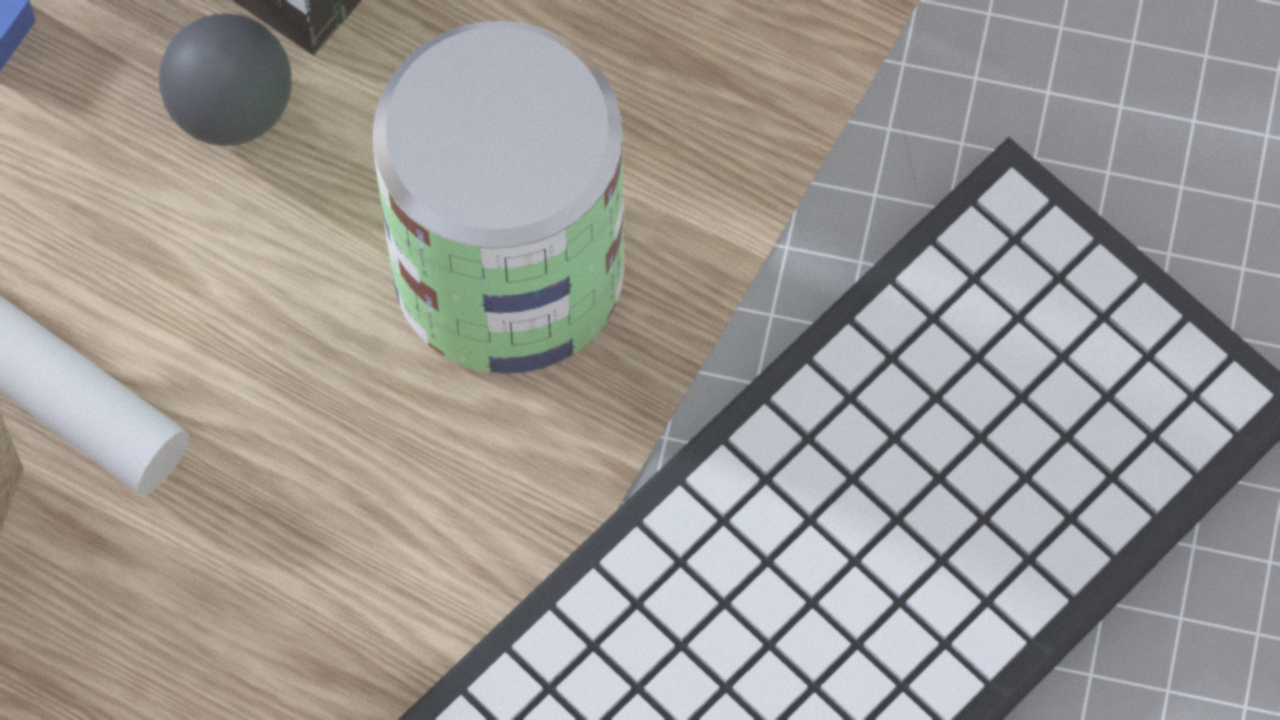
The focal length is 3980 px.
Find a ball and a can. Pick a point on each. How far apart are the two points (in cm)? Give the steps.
Ball: at (225, 79), depth ≈ 125.9 cm
Can: at (502, 195), depth ≈ 116.8 cm
Gap across the image ≈ 9.9 cm
Depth gap = 125.9 − 116.8 = 9.1 cm
Straight-line distance = √(gap across the image² + depth gap²) = √(9.9² + 9.1²) = 13.4 cm
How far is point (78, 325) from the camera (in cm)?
127.2
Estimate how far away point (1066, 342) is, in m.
1.251
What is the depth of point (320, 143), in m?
1.296
